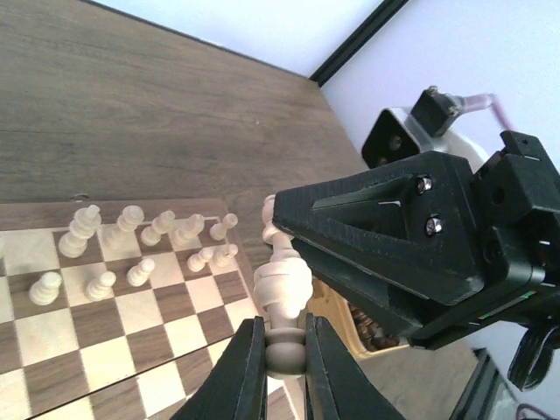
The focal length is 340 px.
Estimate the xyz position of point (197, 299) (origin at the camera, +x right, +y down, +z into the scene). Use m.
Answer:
(-0.076, 0.077, 0.303)

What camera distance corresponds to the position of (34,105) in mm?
323

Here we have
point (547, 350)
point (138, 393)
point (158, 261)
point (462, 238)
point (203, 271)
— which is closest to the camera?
point (462, 238)

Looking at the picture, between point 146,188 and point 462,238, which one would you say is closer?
point 462,238

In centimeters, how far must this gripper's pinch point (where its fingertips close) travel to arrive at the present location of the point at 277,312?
0.7

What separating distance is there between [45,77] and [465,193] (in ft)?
1.32

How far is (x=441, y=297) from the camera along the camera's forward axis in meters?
0.13

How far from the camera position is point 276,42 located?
72.4 centimetres

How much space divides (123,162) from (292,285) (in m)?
0.32

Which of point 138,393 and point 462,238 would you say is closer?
point 462,238

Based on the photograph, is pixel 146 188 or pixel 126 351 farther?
pixel 146 188

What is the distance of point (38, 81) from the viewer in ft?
1.11

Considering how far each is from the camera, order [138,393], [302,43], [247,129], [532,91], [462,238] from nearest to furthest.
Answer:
[462,238] → [138,393] → [247,129] → [532,91] → [302,43]

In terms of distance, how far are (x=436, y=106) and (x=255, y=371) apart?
174mm

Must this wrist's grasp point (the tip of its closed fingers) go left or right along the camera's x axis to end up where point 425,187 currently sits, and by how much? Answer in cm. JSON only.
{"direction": "right", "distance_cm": 5.9}

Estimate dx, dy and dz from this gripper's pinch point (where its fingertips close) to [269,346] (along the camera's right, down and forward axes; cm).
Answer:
(-0.4, -0.1, -0.8)

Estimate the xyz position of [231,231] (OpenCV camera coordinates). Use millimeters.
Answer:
(-57, 20, 374)

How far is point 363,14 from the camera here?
0.77 meters

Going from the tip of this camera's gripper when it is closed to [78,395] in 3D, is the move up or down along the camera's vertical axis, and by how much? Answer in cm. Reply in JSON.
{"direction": "down", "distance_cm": 8.1}

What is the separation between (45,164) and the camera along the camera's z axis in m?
0.30

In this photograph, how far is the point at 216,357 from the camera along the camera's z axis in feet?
0.94

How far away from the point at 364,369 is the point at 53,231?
1.247 ft

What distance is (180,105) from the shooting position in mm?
466

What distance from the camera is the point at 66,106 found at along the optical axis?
0.35m

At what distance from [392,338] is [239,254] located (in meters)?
0.26

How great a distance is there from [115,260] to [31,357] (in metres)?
0.09

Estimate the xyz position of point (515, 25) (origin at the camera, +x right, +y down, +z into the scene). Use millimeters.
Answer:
(432, -348, 630)
